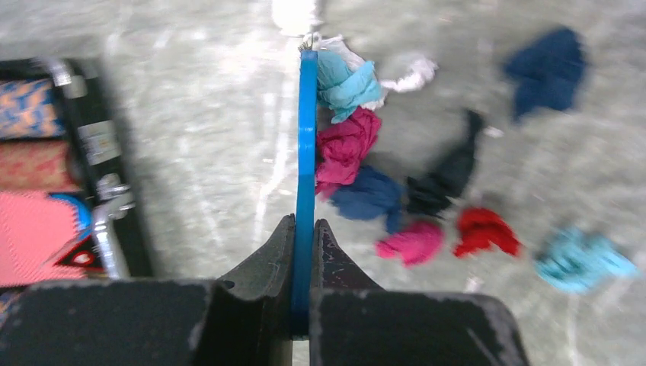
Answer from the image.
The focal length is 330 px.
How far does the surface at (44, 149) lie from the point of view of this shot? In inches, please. about 9.3 in
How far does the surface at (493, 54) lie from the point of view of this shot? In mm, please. about 210 mm
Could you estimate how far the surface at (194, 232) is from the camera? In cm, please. about 29.1 cm
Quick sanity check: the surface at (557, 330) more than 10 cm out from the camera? yes
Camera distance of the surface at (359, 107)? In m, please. about 0.218 m
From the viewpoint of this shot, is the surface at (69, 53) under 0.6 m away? yes
